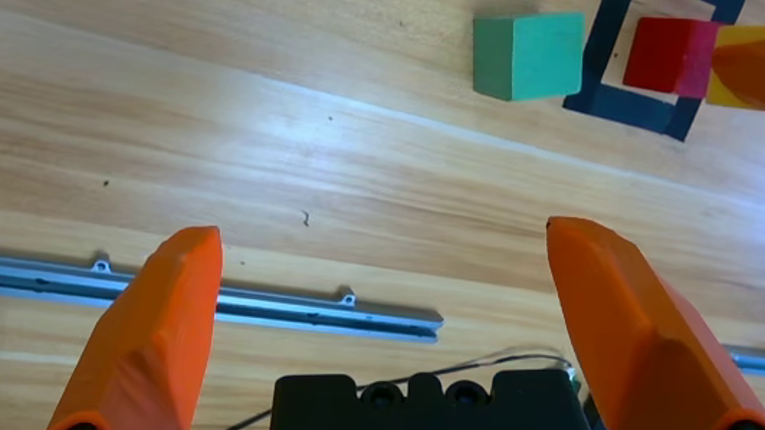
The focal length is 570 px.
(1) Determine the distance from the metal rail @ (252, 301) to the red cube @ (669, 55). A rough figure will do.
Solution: Close to 0.27 m.
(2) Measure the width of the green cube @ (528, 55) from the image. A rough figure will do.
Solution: It measures about 0.05 m.
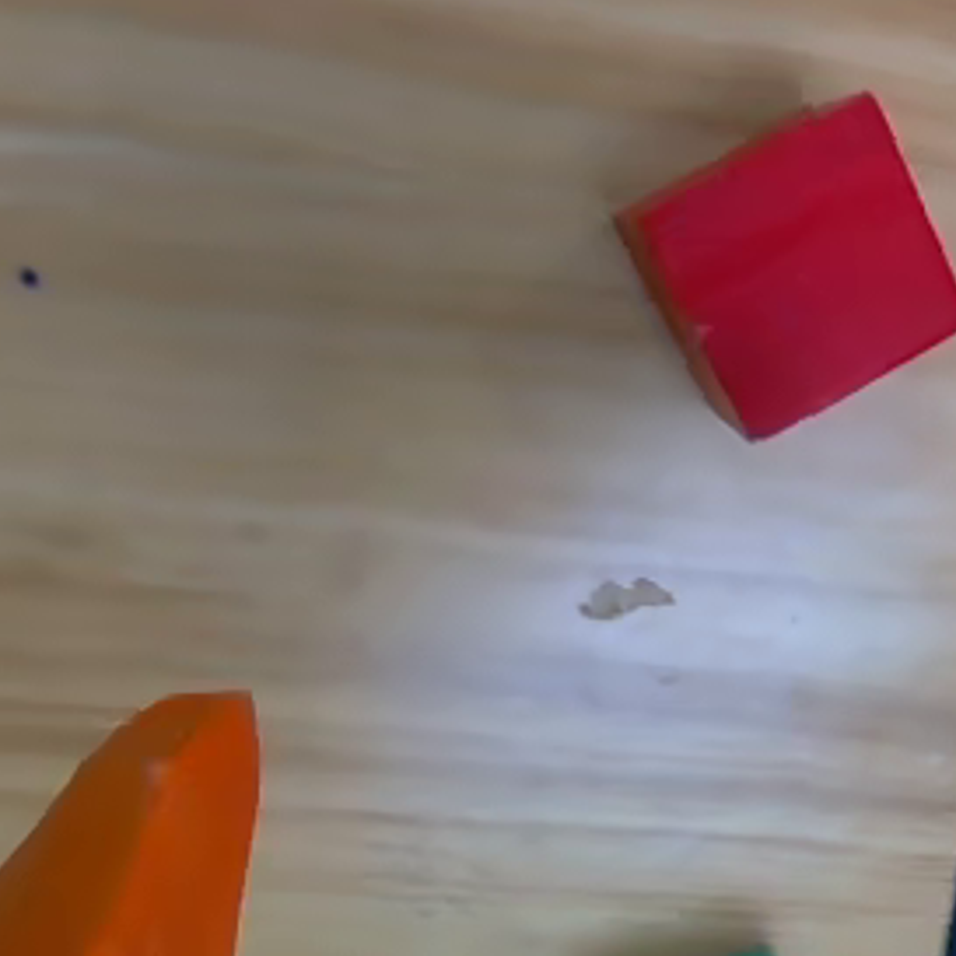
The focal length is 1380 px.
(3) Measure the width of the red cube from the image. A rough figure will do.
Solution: It measures about 0.04 m.
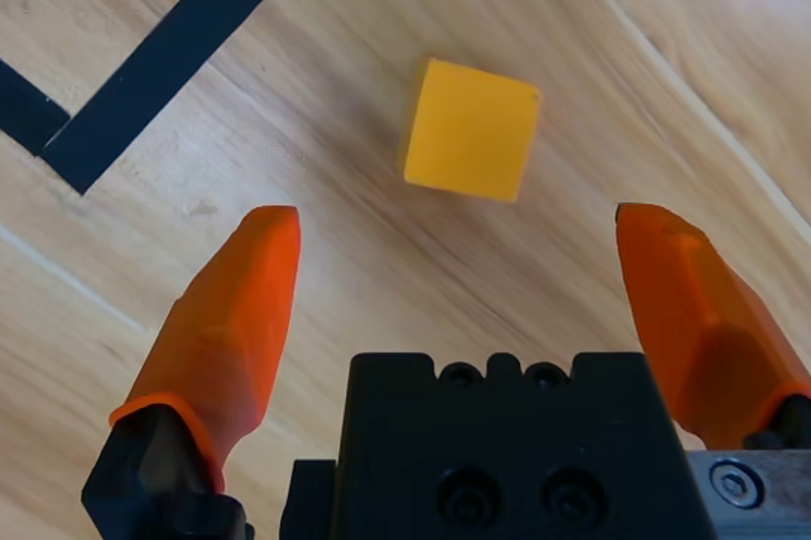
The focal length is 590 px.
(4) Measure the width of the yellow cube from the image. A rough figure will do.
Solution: It measures about 0.04 m.
